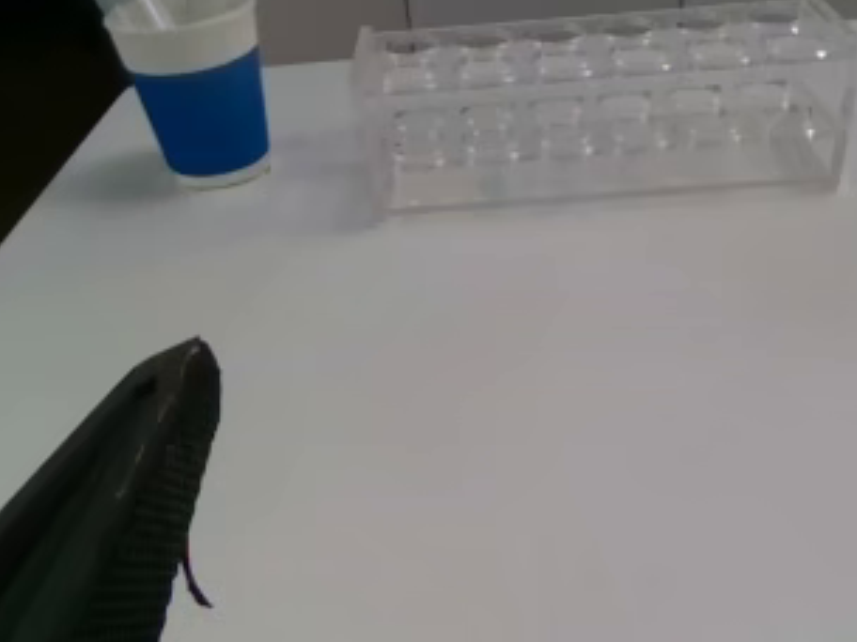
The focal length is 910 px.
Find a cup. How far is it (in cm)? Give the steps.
Location: (193, 60)
Edge pixels: (144, 110), (261, 62)
Size in pixels = sqrt((261 - 144)**2 + (110 - 62)**2) = 126 px
True size ~ 6.8 cm
Depth = focal length * true size / size in pixels = 910 * 6.8 / 126 = 49.1 cm
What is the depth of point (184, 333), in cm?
40.5
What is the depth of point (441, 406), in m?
0.353
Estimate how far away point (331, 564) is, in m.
0.297
